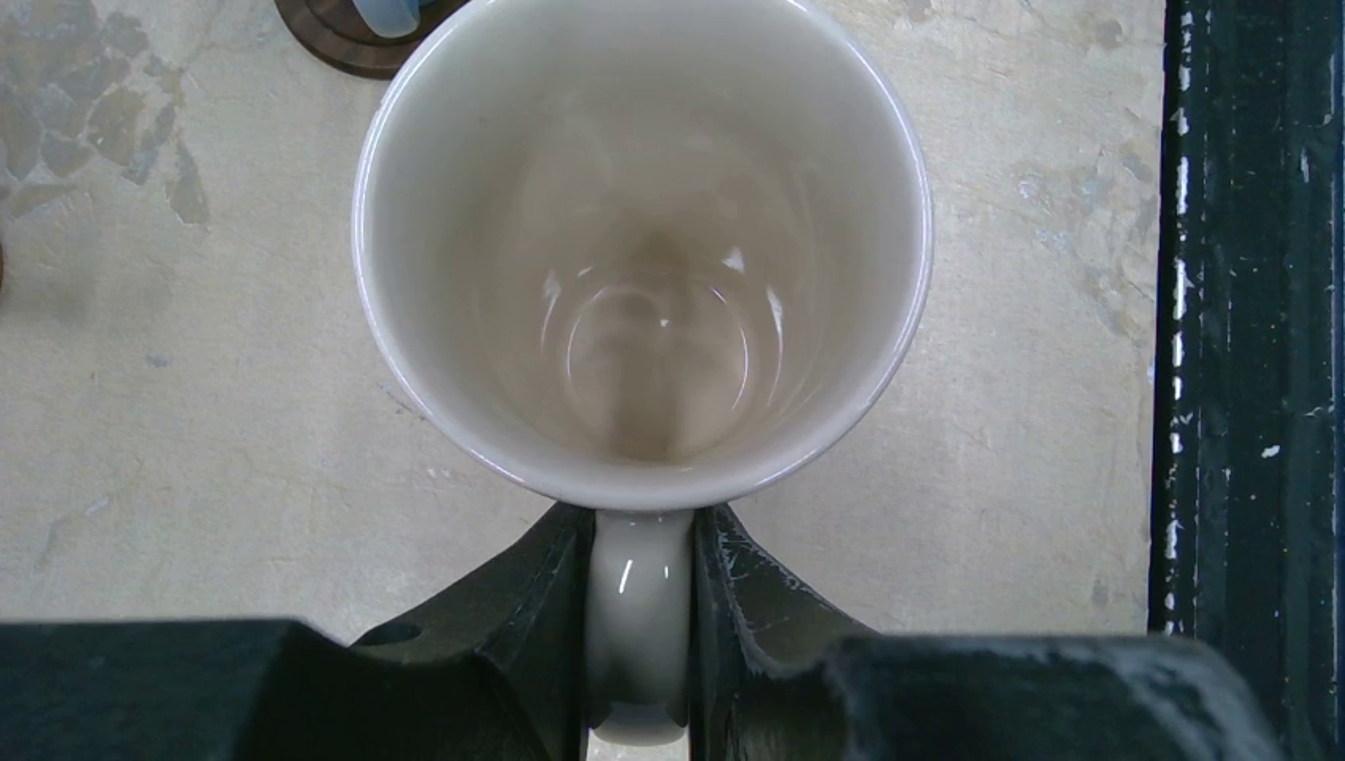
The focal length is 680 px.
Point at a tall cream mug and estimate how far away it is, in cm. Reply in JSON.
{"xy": [641, 191], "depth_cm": 15.1}
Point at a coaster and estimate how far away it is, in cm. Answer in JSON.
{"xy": [343, 46], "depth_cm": 25.6}
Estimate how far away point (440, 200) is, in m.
0.121
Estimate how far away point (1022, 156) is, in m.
0.266
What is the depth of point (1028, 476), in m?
0.249
